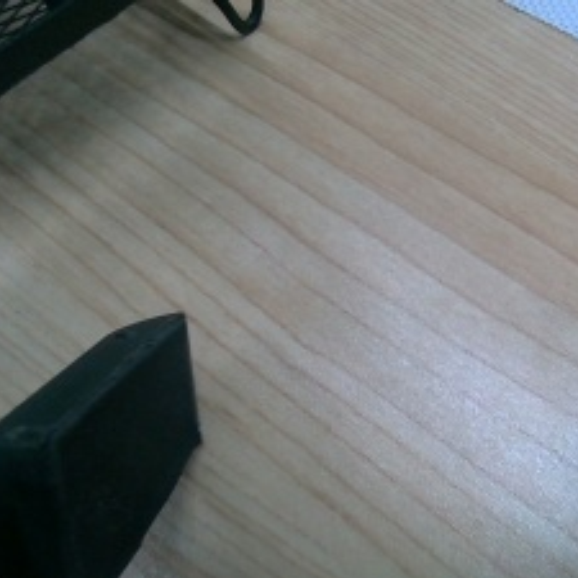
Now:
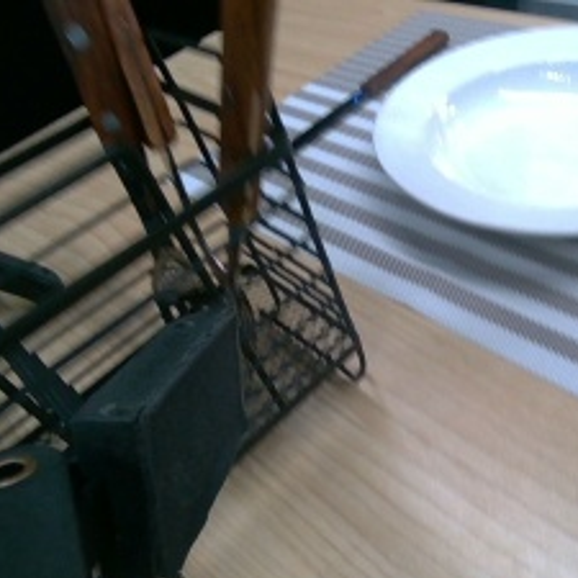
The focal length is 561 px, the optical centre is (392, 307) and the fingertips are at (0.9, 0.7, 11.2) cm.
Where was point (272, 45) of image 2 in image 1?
out of view
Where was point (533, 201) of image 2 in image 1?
out of view
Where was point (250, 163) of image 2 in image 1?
out of view
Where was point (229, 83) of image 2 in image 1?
out of view
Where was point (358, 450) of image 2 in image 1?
[245, 149]
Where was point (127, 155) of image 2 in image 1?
out of view
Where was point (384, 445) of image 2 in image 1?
[295, 141]
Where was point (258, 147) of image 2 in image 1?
out of view
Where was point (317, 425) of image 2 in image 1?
[167, 107]
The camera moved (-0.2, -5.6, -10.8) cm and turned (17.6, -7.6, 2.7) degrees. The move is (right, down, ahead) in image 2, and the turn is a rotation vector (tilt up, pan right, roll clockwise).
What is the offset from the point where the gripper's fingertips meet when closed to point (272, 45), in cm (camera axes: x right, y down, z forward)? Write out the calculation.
Same point in image 1: out of view, so can't triangulate
Depth by eye ≈ 14.0 cm
Right of the camera = (x − centre x) × depth / focal length = (272 − 392) × 14.0 / 561 = -3.0 cm
Down from the camera = (y − centre y) × depth / focal length = (45 − 307) × 14.0 / 561 = -6.5 cm
Offset = (right, down, depth) − fingertips = (-3.0, -6.5, 14.0) − (0.9, 0.7, 11.2) = (-3.9, -7.2, 2.8) cm
Between the fingers? no
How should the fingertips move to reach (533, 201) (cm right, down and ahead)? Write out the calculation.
Same point in image 1: out of view, so can't triangulate
Depth by eye ≈ 31.4 cm
Right of the camera = (x − centre x) × depth / focal length = (533 − 392) × 31.4 / 561 = 7.9 cm
Down from the camera = (y − centre y) × depth / focal length = (201 − 307) × 31.4 / 561 = -5.9 cm
Offset = (right, down, depth) − fingertips = (7.9, -5.9, 31.4) − (0.9, 0.7, 11.2) = (7.0, -6.6, 20.2) cm
Between the fingers? no
